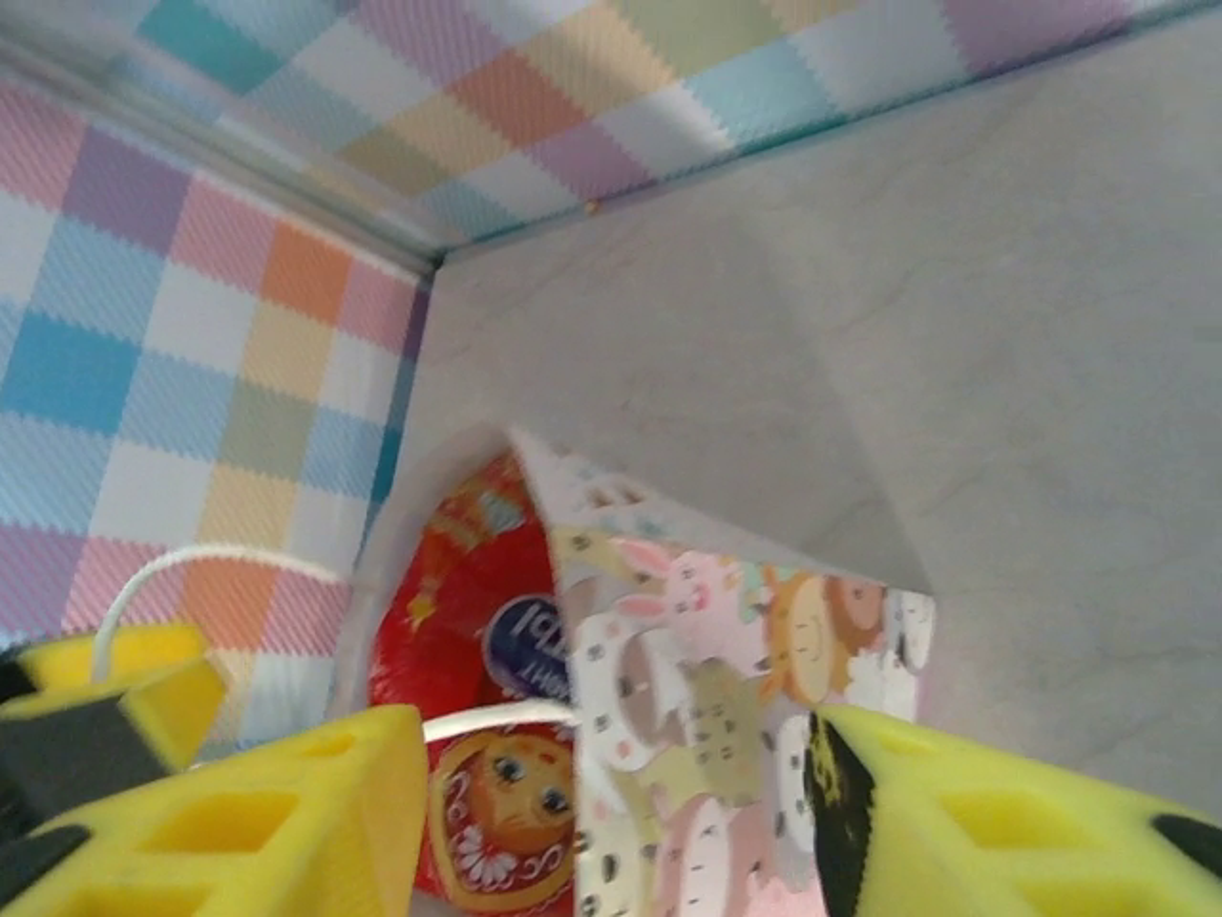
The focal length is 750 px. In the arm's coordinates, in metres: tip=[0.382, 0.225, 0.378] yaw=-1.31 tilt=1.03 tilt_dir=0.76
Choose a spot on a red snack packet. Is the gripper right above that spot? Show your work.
Red snack packet: pixel (468, 635)
Spot straight below the gripper: (1088, 757)
Gap right in the image ≈ -0.202 m
Gap up in the image ≈ 0.055 m
Image right, in the arm's axes = (cos(yaw), sin(yaw)) = (cos(-1.31), sin(-1.31)) = (0.258, -0.966)
Image up, in the arm's axes = (-sin(yaw), cos(yaw)) = (0.966, 0.258)
Move = gap right × image right + gap up × image up = -0.202 × (0.258, -0.966) + 0.055 × (0.966, 0.258) = (0.001, 0.209) m
New position = tip + move = (0.382, 0.225) + (0.001, 0.209) = (0.383, 0.434) m
Length of the move = √(0.001² + 0.209²) = 0.209 m
Lined up (within 0.02 m)? 0.209 ≥ 0.02, so no
